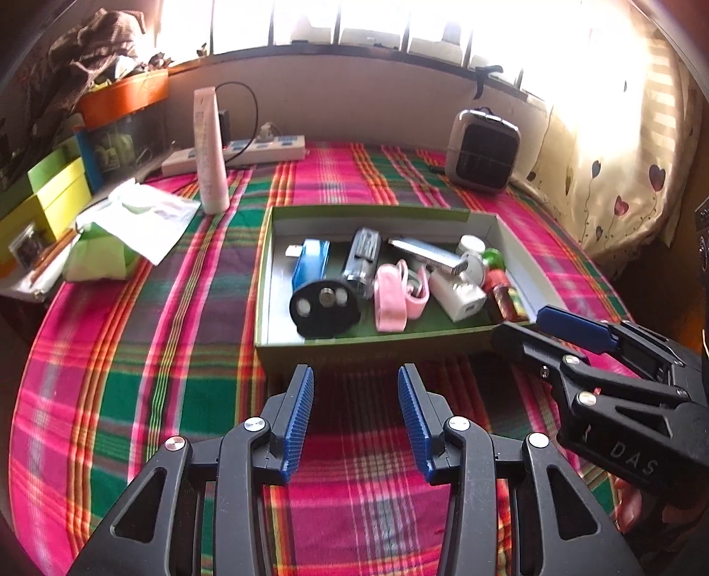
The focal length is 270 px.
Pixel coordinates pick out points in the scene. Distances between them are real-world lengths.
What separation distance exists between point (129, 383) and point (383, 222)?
0.259m

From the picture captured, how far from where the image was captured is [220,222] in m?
0.262

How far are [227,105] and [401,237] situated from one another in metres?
0.512

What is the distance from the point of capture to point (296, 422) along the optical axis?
3.32 inches

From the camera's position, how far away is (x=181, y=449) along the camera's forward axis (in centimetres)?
6.1

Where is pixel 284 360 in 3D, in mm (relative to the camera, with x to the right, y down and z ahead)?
(-38, 33, 146)

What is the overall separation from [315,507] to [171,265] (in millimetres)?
232

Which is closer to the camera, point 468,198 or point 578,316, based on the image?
point 578,316

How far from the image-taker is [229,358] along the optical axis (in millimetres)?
165

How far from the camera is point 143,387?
139 mm

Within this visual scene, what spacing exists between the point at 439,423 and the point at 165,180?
49.1 cm

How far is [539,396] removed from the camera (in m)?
0.166

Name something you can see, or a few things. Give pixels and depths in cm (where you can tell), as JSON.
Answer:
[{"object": "small grey heater", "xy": [482, 150], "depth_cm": 34.4}, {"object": "white charger", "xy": [458, 299], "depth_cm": 19.2}, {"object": "red-capped spice bottle", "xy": [503, 295], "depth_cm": 18.9}, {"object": "pink clip", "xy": [392, 301], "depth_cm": 18.0}, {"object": "tissue pack", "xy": [119, 230]}, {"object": "shallow green box", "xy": [368, 212], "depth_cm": 24.7}]

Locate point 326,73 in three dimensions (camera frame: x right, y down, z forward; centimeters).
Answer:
(-5.4, -46.4, 41.1)

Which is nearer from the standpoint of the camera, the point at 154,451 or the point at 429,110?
the point at 154,451

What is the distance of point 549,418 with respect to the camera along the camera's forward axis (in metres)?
0.153

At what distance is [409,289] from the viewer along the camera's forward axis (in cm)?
19.7
